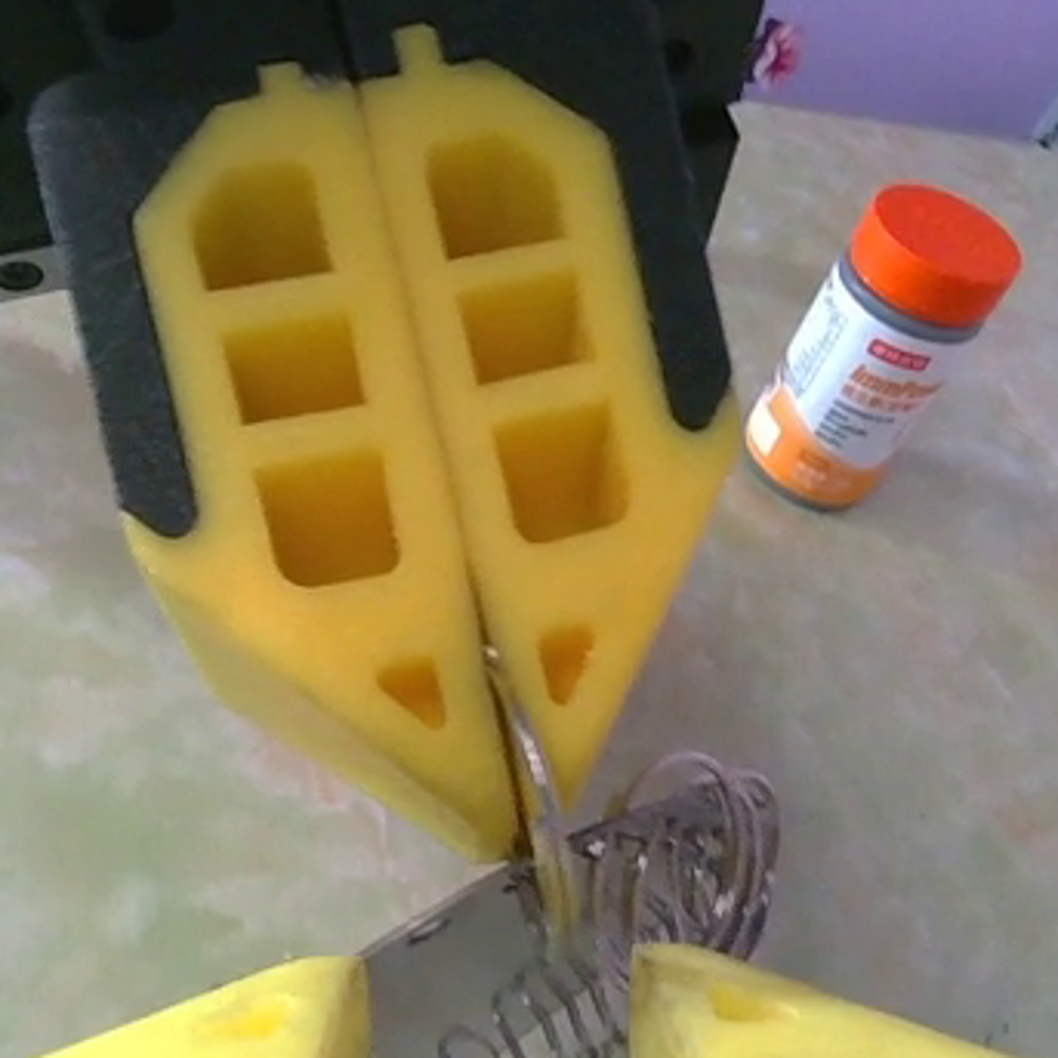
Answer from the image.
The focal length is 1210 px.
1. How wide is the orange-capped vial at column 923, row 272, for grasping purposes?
Roughly 4.9 cm
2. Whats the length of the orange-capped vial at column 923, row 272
Roughly 11.4 cm
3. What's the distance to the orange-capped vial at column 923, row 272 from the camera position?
Roughly 36.9 cm
